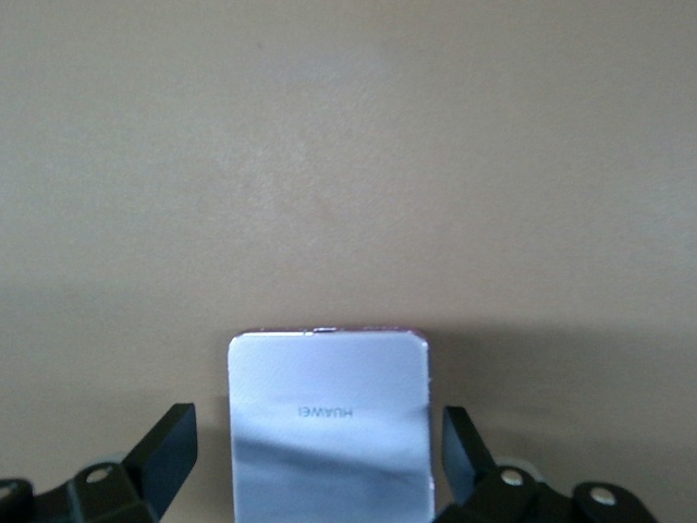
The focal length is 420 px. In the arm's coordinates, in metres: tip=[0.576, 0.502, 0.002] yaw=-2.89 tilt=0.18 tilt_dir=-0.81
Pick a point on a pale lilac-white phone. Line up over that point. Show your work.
Pale lilac-white phone: at (327, 425)
Where the gripper would land: (323, 416)
Gap right in the image ≈ 0.003 m
Gap up in the image ≈ 0.001 m
Image right, in the arm's axes = (cos(yaw), sin(yaw)) = (cos(-2.89), sin(-2.89)) = (-0.969, -0.249)
Image up, in the arm's axes = (-sin(yaw), cos(yaw)) = (0.249, -0.969)
Move = gap right · image right + gap up · image up = 0.003 · (-0.969, -0.249) + 0.001 · (0.249, -0.969) = (-0.003, -0.002) m
Goal = tip + move = (0.576, 0.502) + (-0.003, -0.002) = (0.573, 0.500) m
Length of the move = √((-0.003)² + (-0.002)²) = 0.004 m
Lined up already (within 0.02 m)? 0.004 < 0.02, so yes
